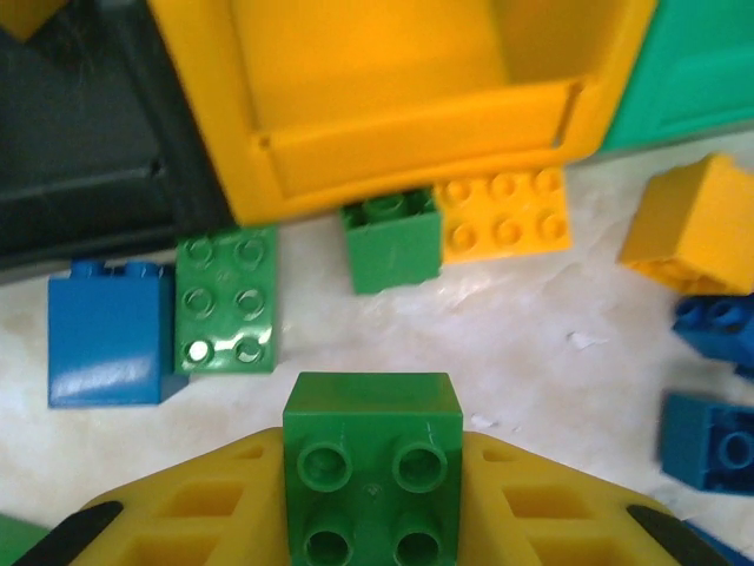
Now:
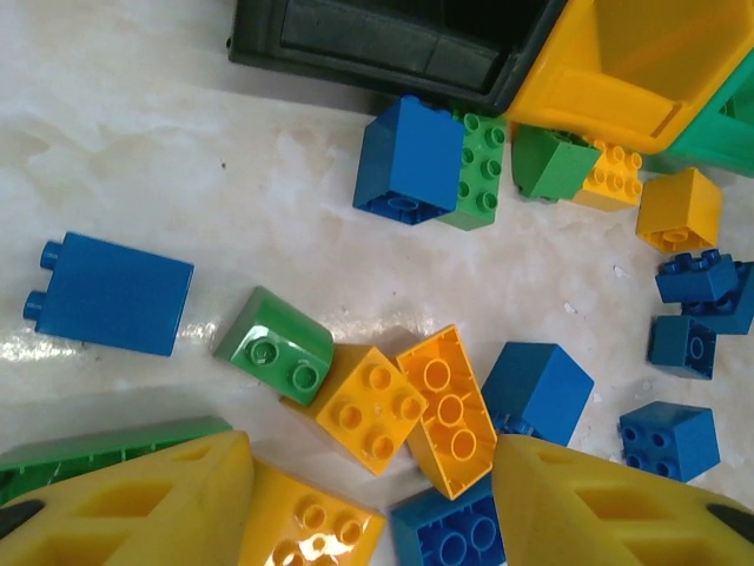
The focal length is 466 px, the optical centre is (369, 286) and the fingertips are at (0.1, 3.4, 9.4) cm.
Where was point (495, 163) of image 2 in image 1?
[243, 297]
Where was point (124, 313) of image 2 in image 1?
out of view
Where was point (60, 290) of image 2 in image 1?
out of view
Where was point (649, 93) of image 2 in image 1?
[497, 94]
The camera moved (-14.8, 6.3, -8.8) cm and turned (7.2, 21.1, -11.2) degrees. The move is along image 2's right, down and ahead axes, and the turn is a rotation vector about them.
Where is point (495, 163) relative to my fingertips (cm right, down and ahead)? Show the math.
Same point in image 1: (243, 297)
Lens distortion: small
Without the rotation = (243, 297) rotated by (-7.2, -21.1, 11.2) degrees = (20, 315)
Disparity in x = 20 - 495 = -475 px
Pixels from centre = 20 - 369 = -349 px
Depth = (focal length * move right - pixels from centre * move ahead) / disparity = (466 * (-14.8) - (-349) * (-8.8)) / (-475) = (-6896.8 - 3071.2) / (-475) = -9968 / (-475) = 21.0 cm
Right of the camera = (x - centre x) * depth / focal length = (495 - 369) * 21.0 / 466 = 5.7 cm
Down from the camera = (y - centre y) * depth / focal length = (163 - 286) * 21.0 / 466 = -5.5 cm
From the fingertips = (right, down, depth) - fingertips = (5.7, -5.5, 21.0) - (0.1, 3.4, 9.4) = (5.6, -8.9, 11.6) cm
Is that point where the fingertips would close? no
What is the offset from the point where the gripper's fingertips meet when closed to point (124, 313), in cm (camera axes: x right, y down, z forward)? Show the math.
Same point in image 1: out of view, so can't triangulate
Depth by eye ~ 14.4 cm
Right of the camera = (x - centre x) * depth / focal length = (124 - 369) * 14.4 / 466 = -7.6 cm
Down from the camera = (y - centre y) * depth / focal length = (313 - 286) * 14.4 / 466 = 0.8 cm
From the fingertips = (right, down, depth) - fingertips = (-7.6, 0.8, 14.4) - (0.1, 3.4, 9.4) = (-7.7, -2.6, 5.0) cm
Is that point where the fingertips would close? no
